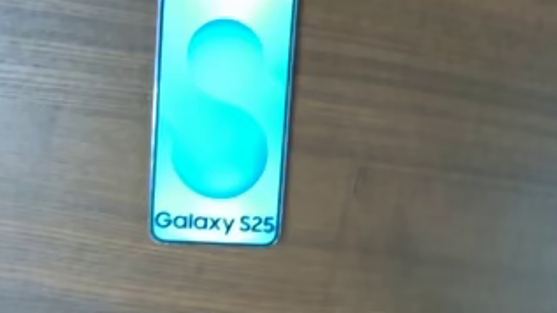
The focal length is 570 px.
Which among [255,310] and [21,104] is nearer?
[21,104]

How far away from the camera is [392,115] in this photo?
1.058 ft

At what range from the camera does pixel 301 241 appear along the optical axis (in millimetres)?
323

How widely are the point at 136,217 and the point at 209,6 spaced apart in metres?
0.12

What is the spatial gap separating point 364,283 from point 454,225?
0.210ft

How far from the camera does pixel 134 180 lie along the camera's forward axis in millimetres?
310

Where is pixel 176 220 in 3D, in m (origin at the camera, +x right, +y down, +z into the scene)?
(-0.054, 0.035, 0.310)

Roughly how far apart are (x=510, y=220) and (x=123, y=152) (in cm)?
22.8

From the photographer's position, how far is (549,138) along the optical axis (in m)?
0.33

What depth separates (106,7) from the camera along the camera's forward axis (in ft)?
0.99

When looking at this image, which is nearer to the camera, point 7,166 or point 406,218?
point 7,166

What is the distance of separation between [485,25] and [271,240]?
6.85 inches

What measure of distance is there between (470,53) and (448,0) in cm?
3.2

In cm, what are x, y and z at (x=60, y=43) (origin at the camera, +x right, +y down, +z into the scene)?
(-11.0, -5.7, 30.0)

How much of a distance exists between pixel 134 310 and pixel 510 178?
0.23m

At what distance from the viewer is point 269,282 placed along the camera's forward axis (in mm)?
324

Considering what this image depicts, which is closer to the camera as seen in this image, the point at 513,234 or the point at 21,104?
the point at 21,104

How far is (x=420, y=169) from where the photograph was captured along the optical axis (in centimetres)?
32.7

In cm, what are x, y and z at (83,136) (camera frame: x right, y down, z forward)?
(-10.1, -1.0, 30.6)

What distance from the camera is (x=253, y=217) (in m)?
0.31

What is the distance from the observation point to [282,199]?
0.32m
